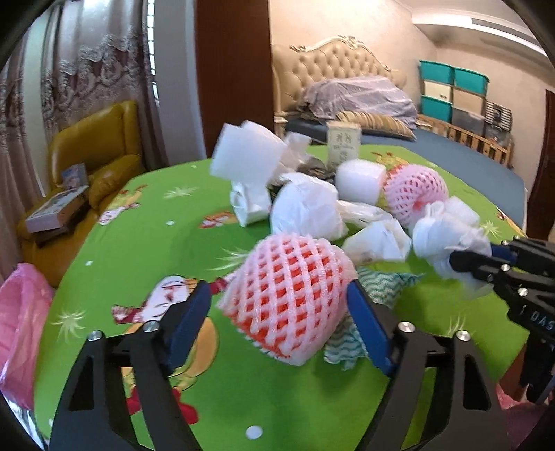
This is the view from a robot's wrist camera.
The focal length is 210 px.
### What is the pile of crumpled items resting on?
The crumpled items are resting on a table covered with a patterned cloth.

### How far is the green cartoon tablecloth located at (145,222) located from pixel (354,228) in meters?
0.293

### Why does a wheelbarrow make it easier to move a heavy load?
Its wheel carries much of the weight and its long handles act as a lever, so the load takes less effort to lift and push.

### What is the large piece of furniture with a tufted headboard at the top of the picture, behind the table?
It is a bed.

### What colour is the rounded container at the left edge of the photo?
The rounded container at the left edge is bright pink.

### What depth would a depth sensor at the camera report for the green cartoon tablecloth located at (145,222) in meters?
0.279

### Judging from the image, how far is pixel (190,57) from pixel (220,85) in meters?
0.873

